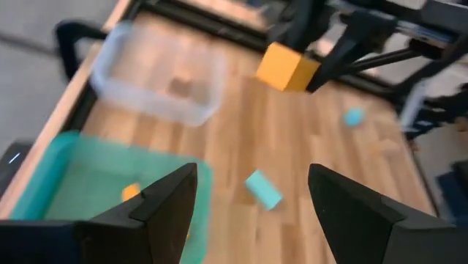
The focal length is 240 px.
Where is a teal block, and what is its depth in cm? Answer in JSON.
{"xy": [260, 186], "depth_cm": 38.6}
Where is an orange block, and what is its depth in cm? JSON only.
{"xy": [287, 70], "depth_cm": 20.5}
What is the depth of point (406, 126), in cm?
66.1
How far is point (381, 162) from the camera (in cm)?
55.1
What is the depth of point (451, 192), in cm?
116.7
